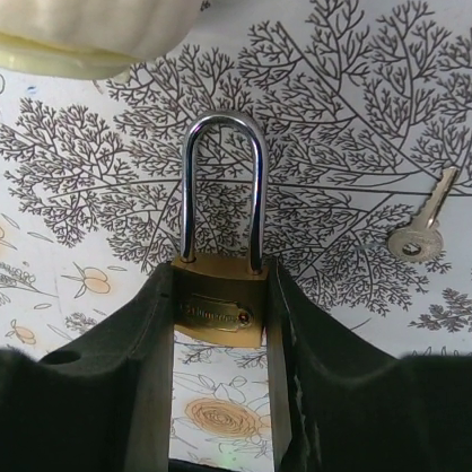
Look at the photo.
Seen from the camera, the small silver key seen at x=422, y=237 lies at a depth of 0.13 meters.
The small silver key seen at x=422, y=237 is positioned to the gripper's right.
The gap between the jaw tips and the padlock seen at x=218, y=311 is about 0.02 meters.
